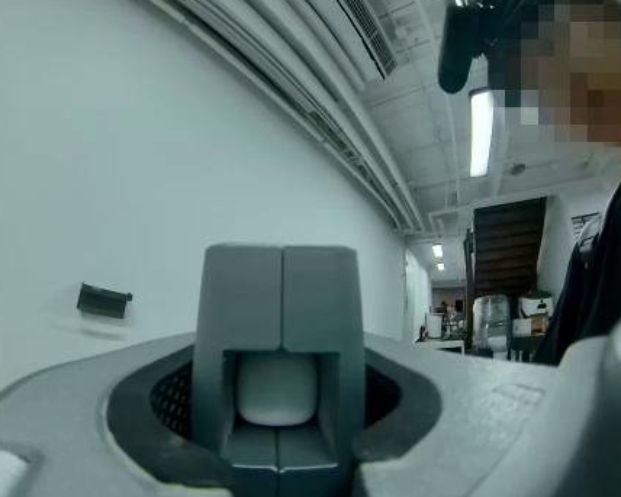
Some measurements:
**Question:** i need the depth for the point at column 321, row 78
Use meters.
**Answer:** Approximately 1.251 m

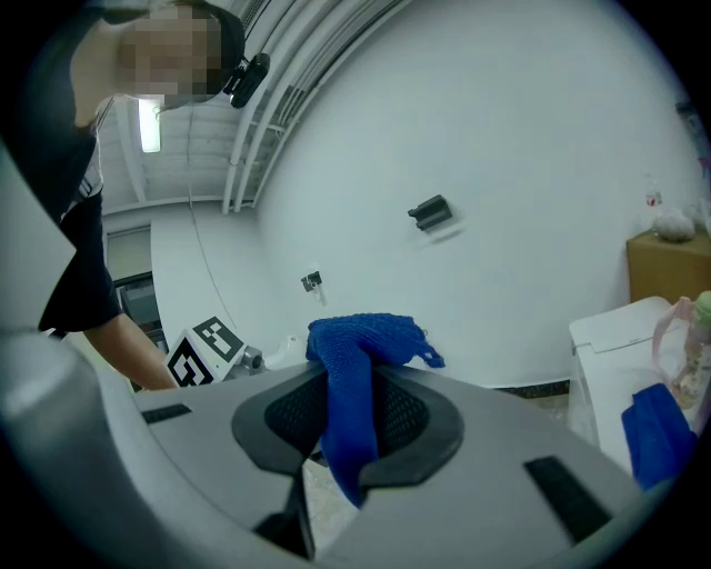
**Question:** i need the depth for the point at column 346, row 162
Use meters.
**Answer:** Approximately 1.024 m

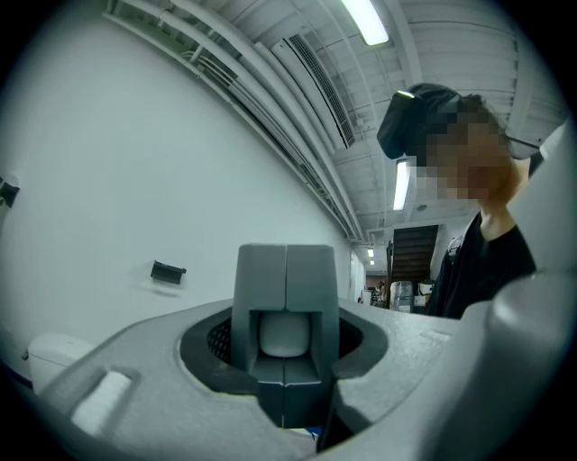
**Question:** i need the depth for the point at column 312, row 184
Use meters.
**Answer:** Approximately 2.045 m

